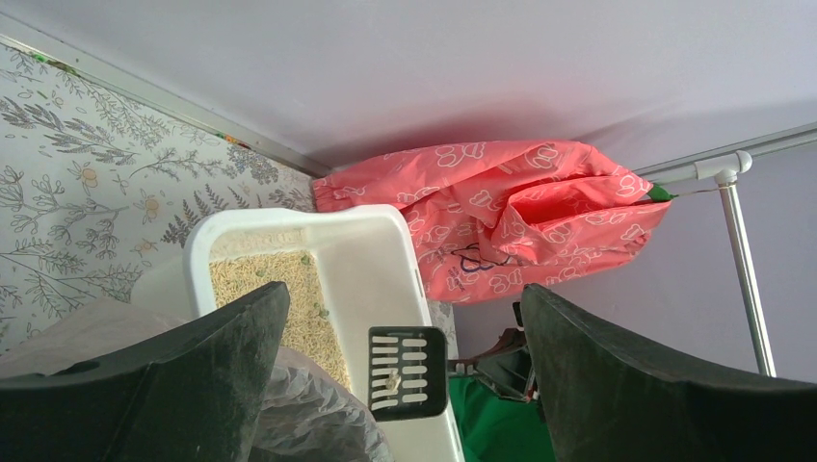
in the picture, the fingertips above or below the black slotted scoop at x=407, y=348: above
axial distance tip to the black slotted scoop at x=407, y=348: 0.124 m
